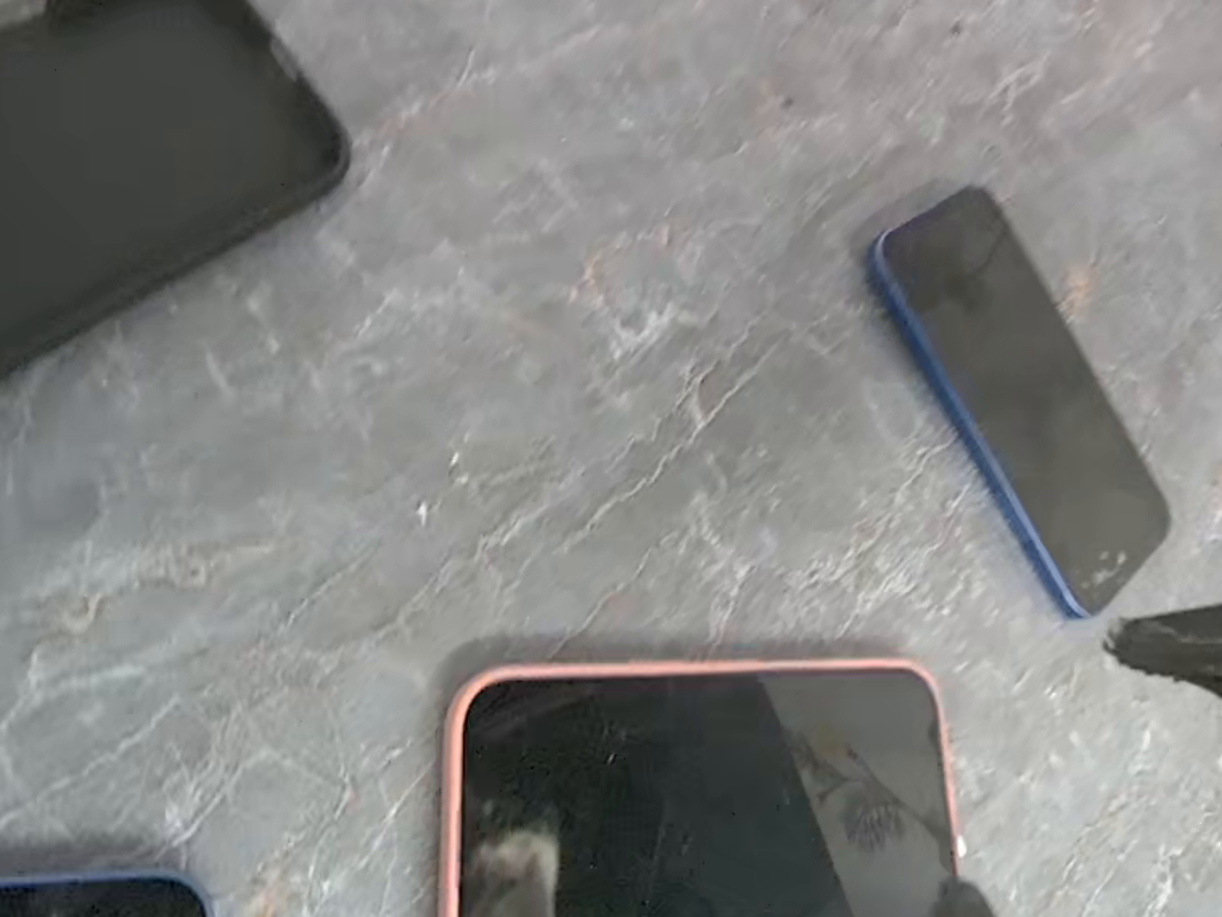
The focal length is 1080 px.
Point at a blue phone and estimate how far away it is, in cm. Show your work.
Position in the image: (1026, 391)
Edge pixels: (916, 215), (1130, 578)
Span in the image = sqrt((1130 - 916)^2 + (578 - 215)^2) = 421 px
Real span: about 14.5 cm
Distance from the camera = focal length * real span / span in the image = 1080 * 14.5 / 421 = 37.2 cm
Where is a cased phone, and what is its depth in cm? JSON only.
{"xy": [700, 829], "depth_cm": 27.8}
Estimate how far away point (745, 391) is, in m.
0.34
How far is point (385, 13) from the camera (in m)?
0.33
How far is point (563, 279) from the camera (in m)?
0.33
